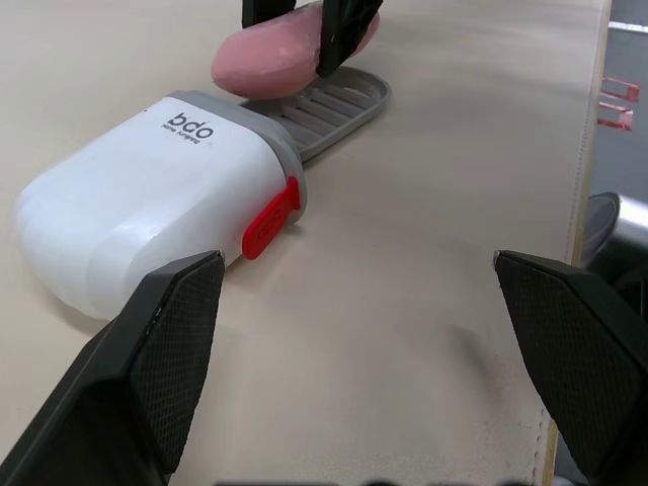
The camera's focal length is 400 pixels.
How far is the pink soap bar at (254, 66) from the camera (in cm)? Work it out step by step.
Actual span ≈ 4.8 cm
Edges: (215, 82), (319, 42)
Span in pixels = sqrt((319 - 215)^2 + (82 - 42)^2) = 111 px
Distance = focal length * actual span / span in pixels = 400 * 4.8 / 111 = 17.3 cm
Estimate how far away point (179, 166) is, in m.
0.121
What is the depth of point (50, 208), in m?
0.110
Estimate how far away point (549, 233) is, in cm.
14.5
